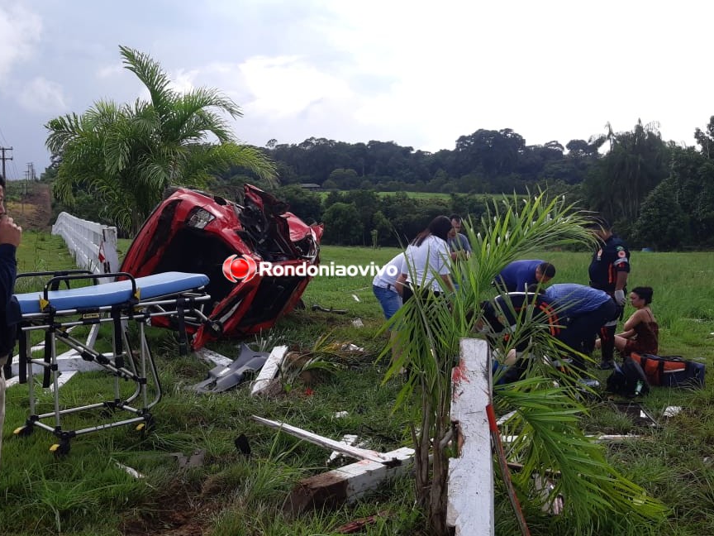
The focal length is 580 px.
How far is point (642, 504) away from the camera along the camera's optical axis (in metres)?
2.96

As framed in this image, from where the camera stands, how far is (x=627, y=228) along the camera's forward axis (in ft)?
145

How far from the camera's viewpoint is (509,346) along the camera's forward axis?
2.92 m

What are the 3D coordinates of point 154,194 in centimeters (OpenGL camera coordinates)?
(-312, 112, -874)

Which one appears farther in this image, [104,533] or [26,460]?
[26,460]

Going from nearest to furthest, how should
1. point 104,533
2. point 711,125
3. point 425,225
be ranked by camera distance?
point 104,533
point 425,225
point 711,125

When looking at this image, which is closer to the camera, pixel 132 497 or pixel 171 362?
pixel 132 497

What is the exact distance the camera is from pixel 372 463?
11.2 feet

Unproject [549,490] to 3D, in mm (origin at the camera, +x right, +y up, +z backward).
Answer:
(983, -1144, -3098)

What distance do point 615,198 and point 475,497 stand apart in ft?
170

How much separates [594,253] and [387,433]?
456 cm

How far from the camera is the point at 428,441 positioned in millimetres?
2872

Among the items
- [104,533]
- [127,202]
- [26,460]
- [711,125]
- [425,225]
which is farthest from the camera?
[711,125]

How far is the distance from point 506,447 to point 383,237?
97.4 ft

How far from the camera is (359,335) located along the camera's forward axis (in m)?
7.51

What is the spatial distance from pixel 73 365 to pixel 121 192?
14.2 feet

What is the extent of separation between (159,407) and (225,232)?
101 inches

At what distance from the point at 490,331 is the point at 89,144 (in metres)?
7.44

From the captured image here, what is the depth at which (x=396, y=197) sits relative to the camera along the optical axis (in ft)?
124

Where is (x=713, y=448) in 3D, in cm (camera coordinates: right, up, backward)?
(250, -127, -433)

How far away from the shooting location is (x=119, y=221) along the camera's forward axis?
939 centimetres

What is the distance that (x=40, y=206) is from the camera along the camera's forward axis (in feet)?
149

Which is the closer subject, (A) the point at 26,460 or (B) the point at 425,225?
(A) the point at 26,460
